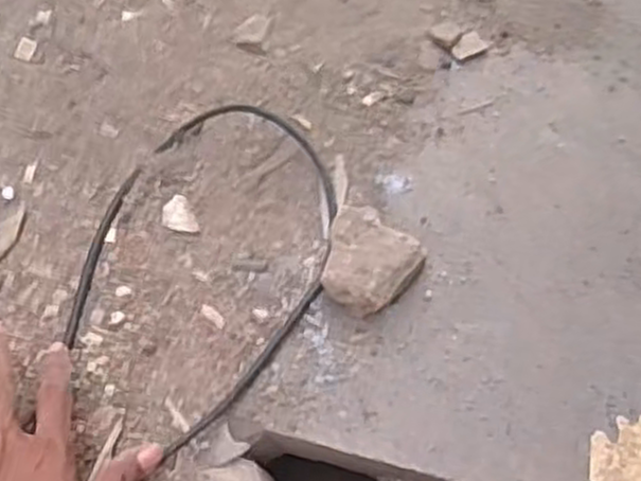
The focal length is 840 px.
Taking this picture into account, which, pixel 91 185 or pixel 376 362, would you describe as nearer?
pixel 376 362

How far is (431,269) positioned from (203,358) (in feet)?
0.56

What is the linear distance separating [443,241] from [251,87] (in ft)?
0.65

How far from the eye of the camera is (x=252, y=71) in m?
0.68

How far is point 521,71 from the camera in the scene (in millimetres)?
651

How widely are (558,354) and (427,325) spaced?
0.09 metres

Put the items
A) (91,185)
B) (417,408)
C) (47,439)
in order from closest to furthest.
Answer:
(47,439) < (417,408) < (91,185)

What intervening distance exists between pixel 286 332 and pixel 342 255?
6.8 cm

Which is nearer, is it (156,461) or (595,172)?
(156,461)

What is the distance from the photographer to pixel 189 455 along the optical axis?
56.3 cm

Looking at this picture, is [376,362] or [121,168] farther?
[121,168]

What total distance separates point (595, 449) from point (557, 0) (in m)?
0.36

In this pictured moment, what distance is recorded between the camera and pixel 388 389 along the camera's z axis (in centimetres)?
56.3

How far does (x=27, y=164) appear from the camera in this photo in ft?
2.14

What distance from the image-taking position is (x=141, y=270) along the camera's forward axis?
24.34 inches

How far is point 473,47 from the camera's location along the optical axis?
0.66 meters

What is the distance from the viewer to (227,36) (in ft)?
2.27

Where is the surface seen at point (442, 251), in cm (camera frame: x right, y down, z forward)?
(8.9, 0.9, 59.8)

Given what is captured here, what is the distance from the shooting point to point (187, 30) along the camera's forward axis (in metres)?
0.70

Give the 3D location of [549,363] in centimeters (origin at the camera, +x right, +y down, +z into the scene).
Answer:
(15.6, 8.4, 55.2)

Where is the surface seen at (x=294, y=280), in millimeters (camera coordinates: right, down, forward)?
(-17, 29, 601)

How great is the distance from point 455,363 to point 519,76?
0.24m

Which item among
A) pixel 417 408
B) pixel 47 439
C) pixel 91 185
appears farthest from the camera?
pixel 91 185
